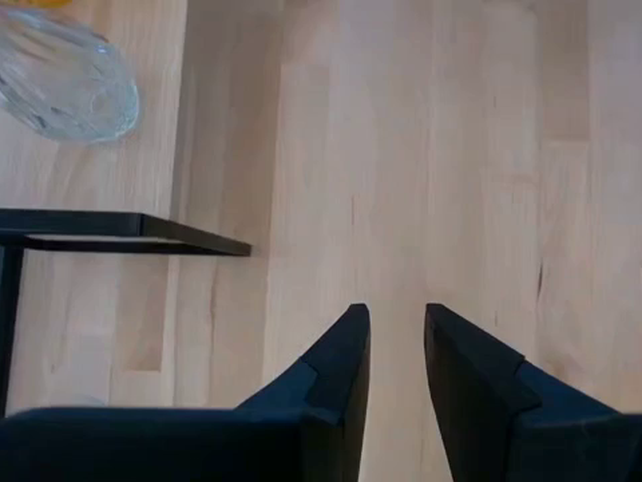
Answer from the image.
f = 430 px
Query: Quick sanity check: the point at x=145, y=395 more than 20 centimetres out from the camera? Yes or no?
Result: Yes
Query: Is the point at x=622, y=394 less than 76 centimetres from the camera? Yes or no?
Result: Yes
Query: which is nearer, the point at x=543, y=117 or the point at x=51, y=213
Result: The point at x=51, y=213
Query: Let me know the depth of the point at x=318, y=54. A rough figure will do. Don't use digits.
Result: Forty-one centimetres
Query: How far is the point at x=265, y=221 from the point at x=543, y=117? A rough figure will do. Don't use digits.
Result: Twenty-seven centimetres
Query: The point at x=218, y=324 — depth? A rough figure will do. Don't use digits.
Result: Forty centimetres
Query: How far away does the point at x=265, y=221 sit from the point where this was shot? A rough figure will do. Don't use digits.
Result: Forty centimetres
